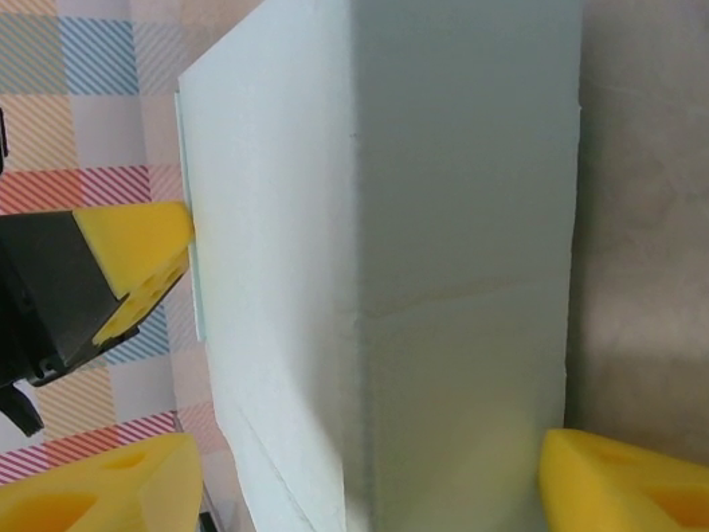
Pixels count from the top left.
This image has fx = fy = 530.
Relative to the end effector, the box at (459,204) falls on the right.
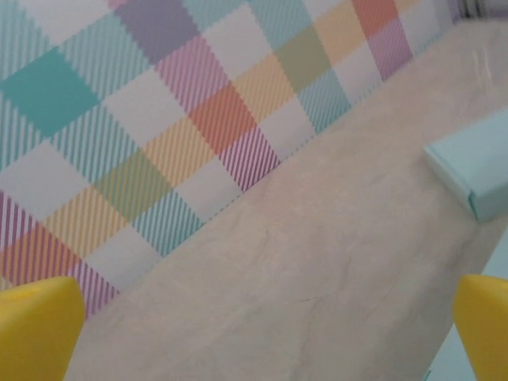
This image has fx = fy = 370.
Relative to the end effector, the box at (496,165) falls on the right.
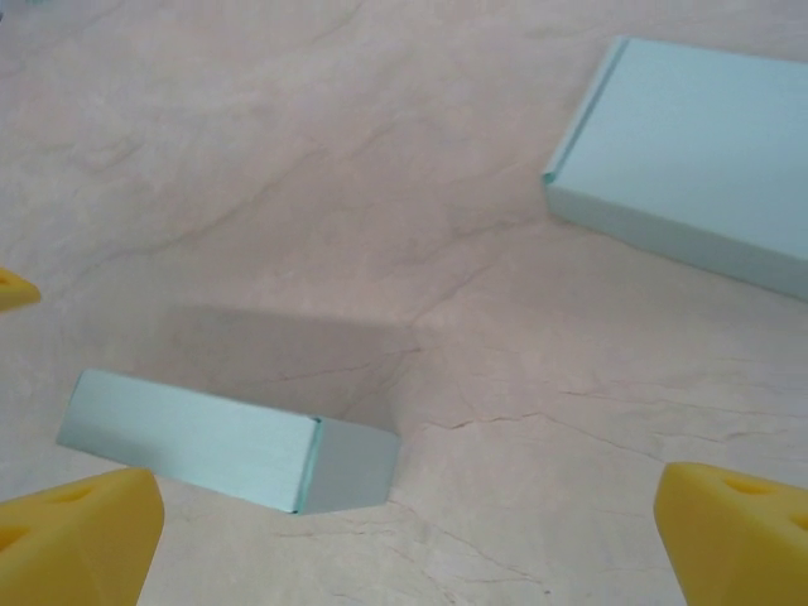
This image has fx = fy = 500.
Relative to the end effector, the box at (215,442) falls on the left.
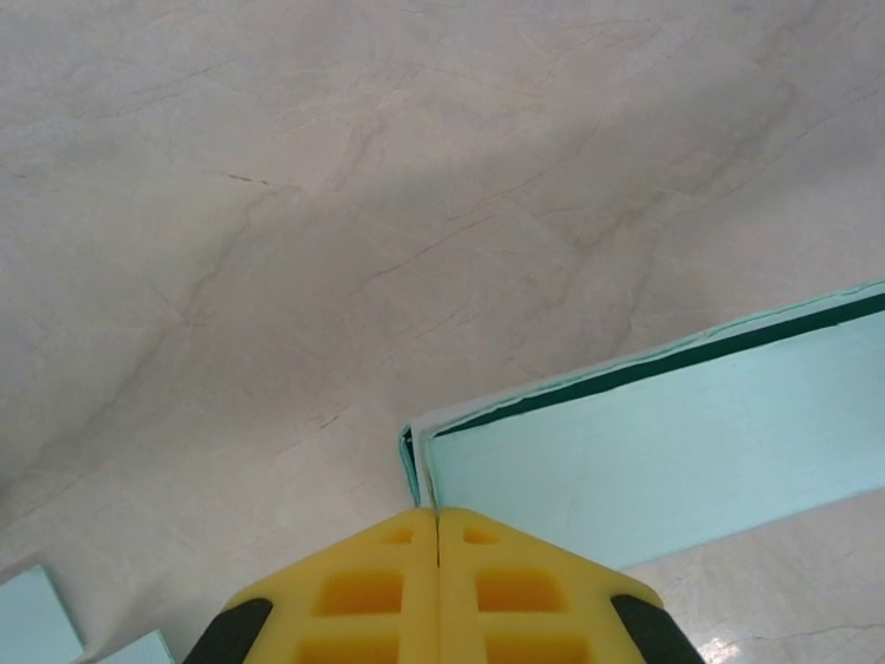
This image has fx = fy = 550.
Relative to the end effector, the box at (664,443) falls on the right.
